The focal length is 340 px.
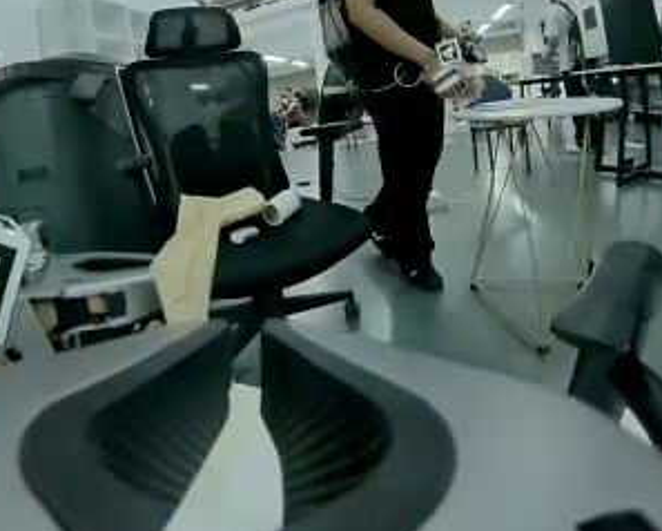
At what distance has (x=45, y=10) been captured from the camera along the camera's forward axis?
50.51 inches

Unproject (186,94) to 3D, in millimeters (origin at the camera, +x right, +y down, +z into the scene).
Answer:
(-473, -555, 938)

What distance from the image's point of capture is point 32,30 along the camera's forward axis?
1.28m

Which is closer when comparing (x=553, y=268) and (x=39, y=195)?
(x=39, y=195)

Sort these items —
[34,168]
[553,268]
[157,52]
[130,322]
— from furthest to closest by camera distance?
[553,268] > [157,52] > [34,168] > [130,322]

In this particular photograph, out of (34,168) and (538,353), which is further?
(538,353)

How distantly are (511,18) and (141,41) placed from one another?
19.637 ft

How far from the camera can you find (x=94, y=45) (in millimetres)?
1486

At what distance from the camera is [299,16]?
456.0 centimetres

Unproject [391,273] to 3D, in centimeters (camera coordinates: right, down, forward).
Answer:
(26.4, 3.7, 153.2)

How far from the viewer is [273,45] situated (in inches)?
201.26

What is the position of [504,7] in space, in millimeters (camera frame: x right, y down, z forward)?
(3146, -3933, 4373)

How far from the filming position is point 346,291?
124.9 cm

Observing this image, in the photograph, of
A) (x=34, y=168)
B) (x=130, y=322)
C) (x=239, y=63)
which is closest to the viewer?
(x=130, y=322)

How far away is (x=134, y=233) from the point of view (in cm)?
99.7

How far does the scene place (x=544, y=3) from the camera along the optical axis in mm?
4065

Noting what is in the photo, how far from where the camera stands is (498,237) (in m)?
1.69

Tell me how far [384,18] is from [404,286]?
1.00 m

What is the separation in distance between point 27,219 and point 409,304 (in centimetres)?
132.9

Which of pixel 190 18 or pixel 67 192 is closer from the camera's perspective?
pixel 67 192

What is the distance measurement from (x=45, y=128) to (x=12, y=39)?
1601mm

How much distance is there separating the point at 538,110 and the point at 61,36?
2609 millimetres

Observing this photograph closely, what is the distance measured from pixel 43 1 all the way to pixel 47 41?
0.32m
